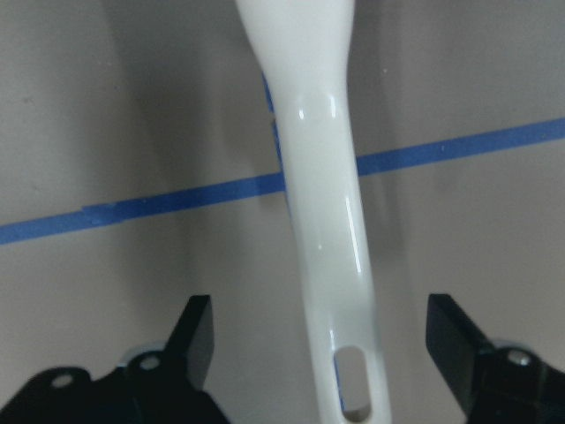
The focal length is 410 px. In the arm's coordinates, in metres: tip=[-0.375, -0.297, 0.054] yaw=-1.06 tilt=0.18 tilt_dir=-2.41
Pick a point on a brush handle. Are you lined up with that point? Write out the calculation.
Brush handle: pixel (301, 37)
Where the gripper would land: (319, 311)
Error right in the image ≈ -0.006 m
Error up in the image ≈ 0.097 m
Image right, in the arm's axes = (cos(yaw), sin(yaw)) = (cos(-1.06), sin(-1.06)) = (0.489, -0.872)
Image up, in the arm's axes = (-sin(yaw), cos(yaw)) = (0.872, 0.489)
Move = error right × image right + error up × image up = -0.006 × (0.489, -0.872) + 0.097 × (0.872, 0.489) = (0.082, 0.053) m
Target = tip + move = (-0.375, -0.297) + (0.082, 0.053) = (-0.293, -0.244) m
Length of the move = √(0.082² + 0.053²) = 0.098 m
Lined up (within 0.02 m)? 0.098 ≥ 0.02, so no
